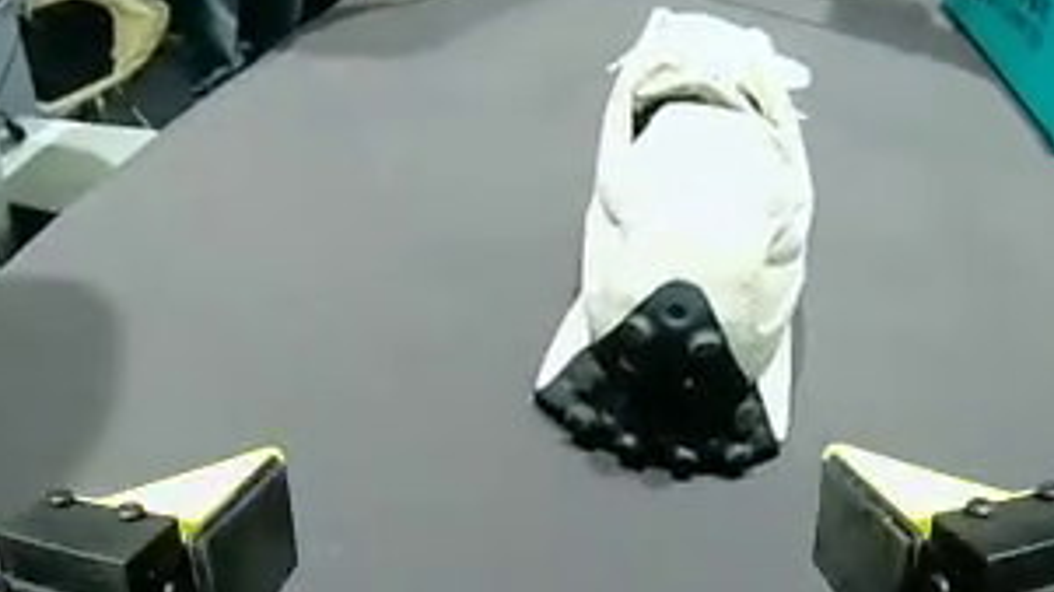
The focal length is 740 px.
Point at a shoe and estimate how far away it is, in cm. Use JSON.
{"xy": [667, 369], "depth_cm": 21.3}
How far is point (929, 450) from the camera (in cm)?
24.4
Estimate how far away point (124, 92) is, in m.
1.786
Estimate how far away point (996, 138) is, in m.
0.465
